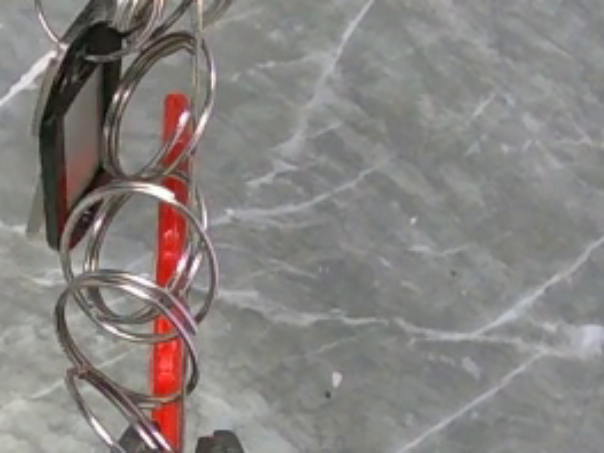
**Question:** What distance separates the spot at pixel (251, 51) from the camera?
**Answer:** 38 centimeters

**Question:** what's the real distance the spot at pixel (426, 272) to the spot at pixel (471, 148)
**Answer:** 6 centimeters

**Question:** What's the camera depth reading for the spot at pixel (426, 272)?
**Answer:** 36 centimeters

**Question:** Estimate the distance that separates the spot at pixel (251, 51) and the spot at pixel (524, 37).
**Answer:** 13 centimeters

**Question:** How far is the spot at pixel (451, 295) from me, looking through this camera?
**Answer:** 36 centimeters

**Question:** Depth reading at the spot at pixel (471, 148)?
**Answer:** 39 centimeters

